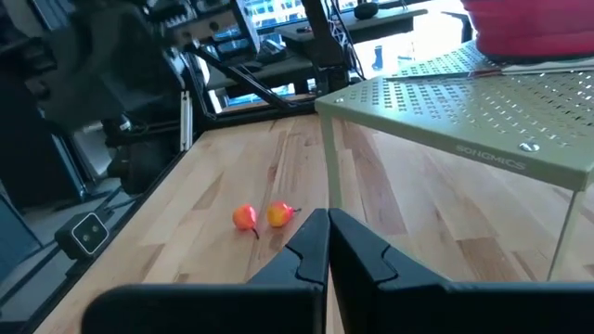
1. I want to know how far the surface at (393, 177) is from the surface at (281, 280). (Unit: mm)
405
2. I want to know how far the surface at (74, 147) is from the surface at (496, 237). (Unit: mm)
3013
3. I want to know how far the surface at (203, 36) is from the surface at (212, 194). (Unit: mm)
335
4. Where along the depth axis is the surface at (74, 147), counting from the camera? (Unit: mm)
2466
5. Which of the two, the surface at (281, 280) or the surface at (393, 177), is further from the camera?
surface at (393, 177)
